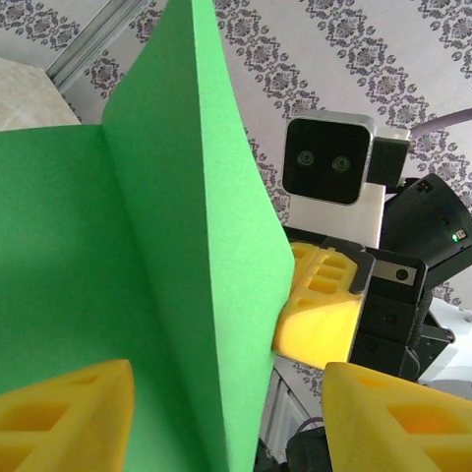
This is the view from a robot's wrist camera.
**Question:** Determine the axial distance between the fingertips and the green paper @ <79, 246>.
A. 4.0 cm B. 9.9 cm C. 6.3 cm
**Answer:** A

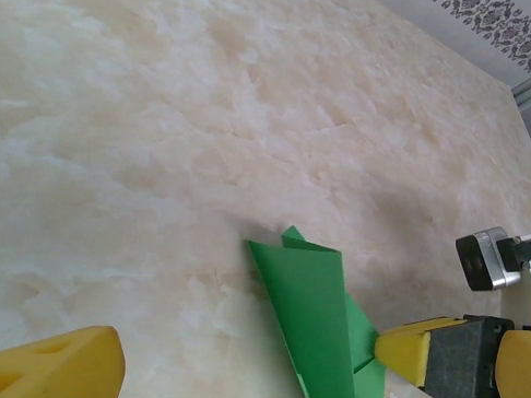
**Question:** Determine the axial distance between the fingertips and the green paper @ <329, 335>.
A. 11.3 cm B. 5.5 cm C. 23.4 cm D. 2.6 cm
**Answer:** A

